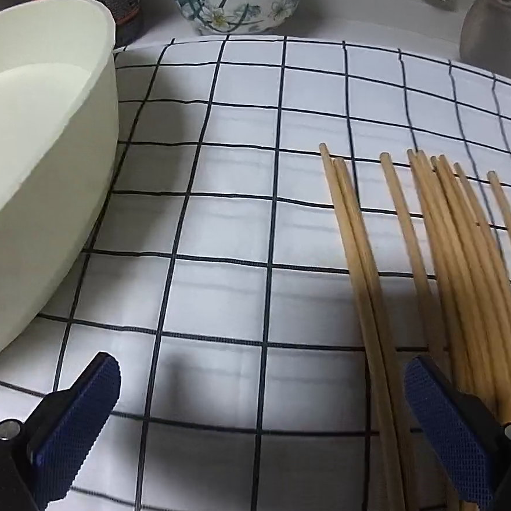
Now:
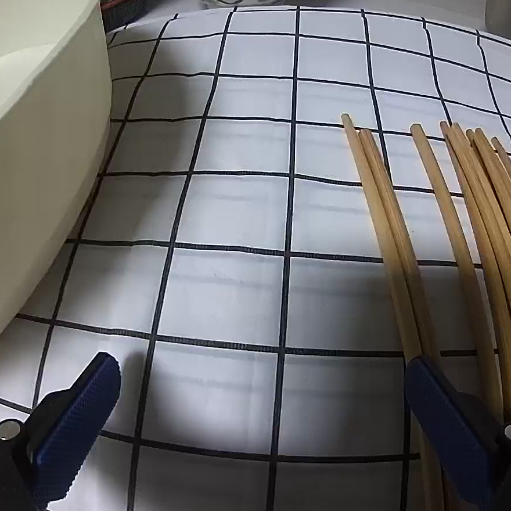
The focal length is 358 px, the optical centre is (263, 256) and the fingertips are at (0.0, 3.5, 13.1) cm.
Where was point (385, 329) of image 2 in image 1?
[349, 328]
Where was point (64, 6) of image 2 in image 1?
[75, 31]
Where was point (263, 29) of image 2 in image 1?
[253, 60]
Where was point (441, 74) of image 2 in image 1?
[412, 103]
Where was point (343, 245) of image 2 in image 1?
[316, 258]
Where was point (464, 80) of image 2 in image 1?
[434, 109]
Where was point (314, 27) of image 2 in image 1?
[299, 59]
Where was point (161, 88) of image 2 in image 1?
[161, 113]
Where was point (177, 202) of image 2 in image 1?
[178, 219]
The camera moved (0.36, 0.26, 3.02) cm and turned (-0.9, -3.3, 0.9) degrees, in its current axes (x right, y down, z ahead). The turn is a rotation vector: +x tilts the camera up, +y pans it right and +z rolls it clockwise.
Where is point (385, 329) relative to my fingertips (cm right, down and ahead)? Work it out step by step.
Same point in image 1: (349, 328)
Lens distortion: too large to triangulate
Depth by eye ≈ 12.9 cm
Right of the camera ≈ 4.7 cm
Down from the camera ≈ 2.8 cm
Offset = (right, down, depth) - fingertips = (4.7, 2.8, 12.9) - (0.0, 3.5, 13.1) = (4.7, -0.7, -0.2) cm
Between the fingers? maybe
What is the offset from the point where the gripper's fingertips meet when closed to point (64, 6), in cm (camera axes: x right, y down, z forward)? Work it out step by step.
Same point in image 1: (75, 31)
Lens distortion: too large to triangulate
Depth by eye ≈ 16.4 cm
Right of the camera ≈ -13.0 cm
Down from the camera ≈ -16.4 cm
Offset = (right, down, depth) - fingertips = (-13.0, -16.4, 16.4) - (0.0, 3.5, 13.1) = (-13.0, -19.9, 3.3) cm
Between the fingers? no
